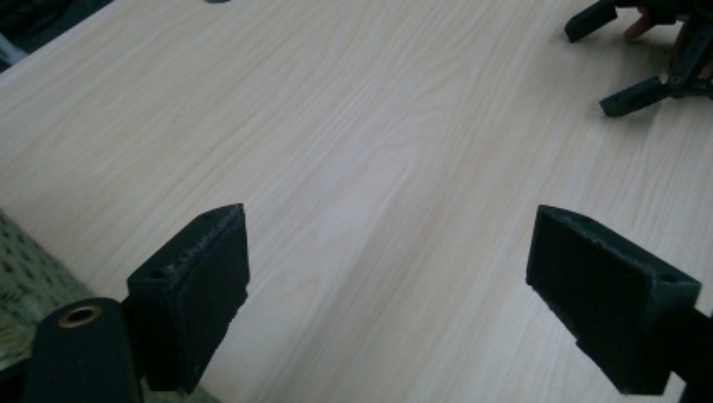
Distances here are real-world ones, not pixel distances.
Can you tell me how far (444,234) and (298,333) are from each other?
0.392 feet

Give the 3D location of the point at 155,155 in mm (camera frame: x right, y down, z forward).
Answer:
(-161, -37, 293)

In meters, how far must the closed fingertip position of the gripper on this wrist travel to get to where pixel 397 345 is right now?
0.140

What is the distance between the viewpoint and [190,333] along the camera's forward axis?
0.219 feet

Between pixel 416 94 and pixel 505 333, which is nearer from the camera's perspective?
pixel 505 333

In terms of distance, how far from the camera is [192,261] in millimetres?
69

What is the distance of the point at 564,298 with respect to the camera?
0.083 m

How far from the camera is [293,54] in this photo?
347 mm

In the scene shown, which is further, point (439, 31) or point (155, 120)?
point (439, 31)

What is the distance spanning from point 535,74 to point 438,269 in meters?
0.215

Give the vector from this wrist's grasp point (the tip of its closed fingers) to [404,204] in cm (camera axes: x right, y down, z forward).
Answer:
(2.6, -0.4, 15.8)

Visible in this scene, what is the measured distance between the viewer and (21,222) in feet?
0.874

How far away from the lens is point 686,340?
6.3 centimetres

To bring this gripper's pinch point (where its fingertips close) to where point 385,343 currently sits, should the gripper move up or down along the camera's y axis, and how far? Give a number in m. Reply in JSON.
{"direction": "down", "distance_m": 0.082}

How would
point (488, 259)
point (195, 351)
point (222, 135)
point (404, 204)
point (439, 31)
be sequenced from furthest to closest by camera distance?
point (439, 31) > point (222, 135) > point (404, 204) > point (488, 259) > point (195, 351)

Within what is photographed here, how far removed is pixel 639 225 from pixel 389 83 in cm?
22.5

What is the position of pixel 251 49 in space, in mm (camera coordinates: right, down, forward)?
(-100, -147, 351)

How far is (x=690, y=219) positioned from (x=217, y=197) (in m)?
0.349

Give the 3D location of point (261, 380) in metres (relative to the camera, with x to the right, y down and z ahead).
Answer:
(-0.055, 0.107, 0.215)

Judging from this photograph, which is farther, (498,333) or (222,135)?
(222,135)

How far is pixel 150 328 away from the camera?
0.064 m

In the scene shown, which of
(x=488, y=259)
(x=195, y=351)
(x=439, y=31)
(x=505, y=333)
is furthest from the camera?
(x=439, y=31)

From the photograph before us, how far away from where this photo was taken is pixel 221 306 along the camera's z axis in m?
0.079

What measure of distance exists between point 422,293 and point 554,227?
0.162 metres

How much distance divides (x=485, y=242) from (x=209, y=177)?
21.2 cm

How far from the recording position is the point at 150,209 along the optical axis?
0.270 meters

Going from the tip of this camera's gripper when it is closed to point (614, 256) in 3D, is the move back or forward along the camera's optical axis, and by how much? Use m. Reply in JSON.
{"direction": "back", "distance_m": 0.043}
